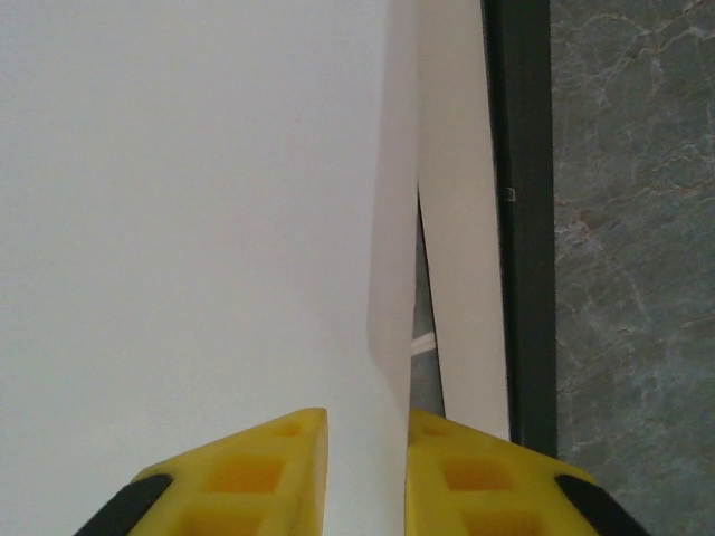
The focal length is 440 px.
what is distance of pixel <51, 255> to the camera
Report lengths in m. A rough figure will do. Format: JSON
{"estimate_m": 0.13}
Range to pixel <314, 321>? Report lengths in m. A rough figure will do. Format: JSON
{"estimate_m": 0.15}
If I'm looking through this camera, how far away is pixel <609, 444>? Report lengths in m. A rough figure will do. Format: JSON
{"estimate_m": 0.20}
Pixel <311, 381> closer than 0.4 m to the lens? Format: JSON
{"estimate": true}
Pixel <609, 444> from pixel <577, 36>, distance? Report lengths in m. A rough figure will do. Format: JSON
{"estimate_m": 0.18}
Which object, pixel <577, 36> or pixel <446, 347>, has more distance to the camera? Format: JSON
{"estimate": "pixel <446, 347>"}
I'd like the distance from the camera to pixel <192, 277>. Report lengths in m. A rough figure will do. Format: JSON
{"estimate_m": 0.14}
